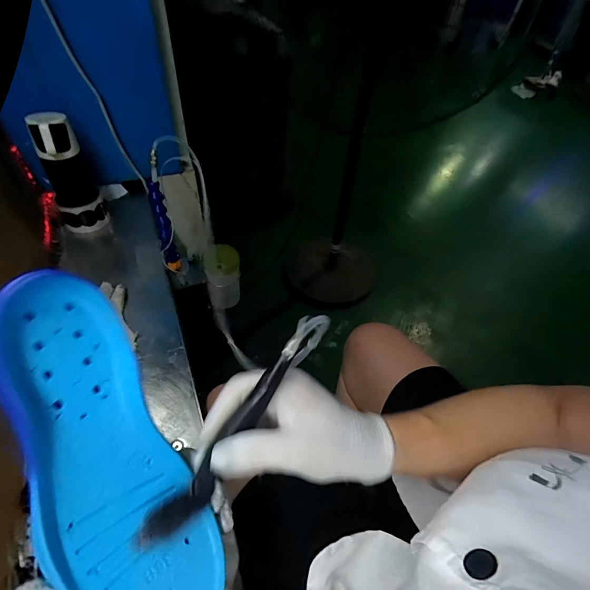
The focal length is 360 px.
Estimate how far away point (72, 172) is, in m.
0.58
